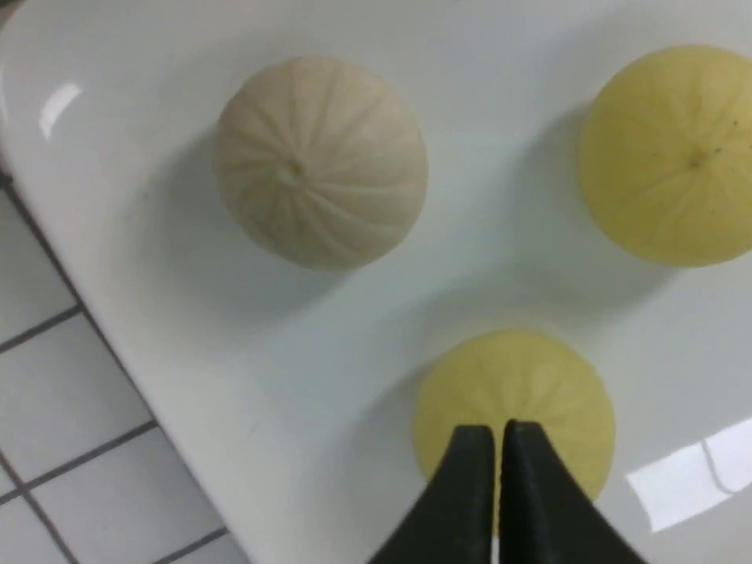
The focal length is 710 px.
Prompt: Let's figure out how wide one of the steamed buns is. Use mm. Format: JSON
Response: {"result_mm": 49}

